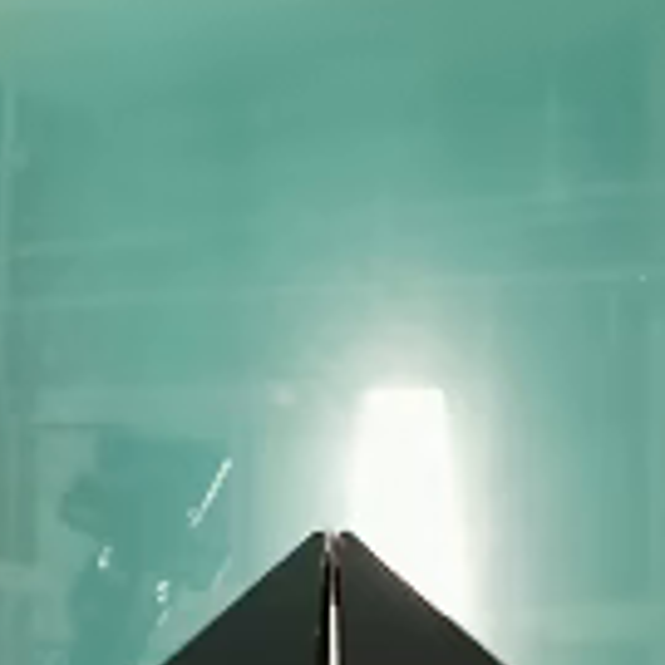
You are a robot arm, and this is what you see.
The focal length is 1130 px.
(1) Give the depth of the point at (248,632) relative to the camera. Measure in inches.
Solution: The depth is 5.0 in.
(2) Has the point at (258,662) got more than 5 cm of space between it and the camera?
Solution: Yes.
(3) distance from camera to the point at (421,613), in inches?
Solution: 5.3 in, roughly.
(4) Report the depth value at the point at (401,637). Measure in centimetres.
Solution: It's 12.8 cm away.
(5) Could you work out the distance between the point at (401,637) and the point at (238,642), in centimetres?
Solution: I get 1.9 cm.
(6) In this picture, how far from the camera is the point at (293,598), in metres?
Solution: Around 0.139 m.
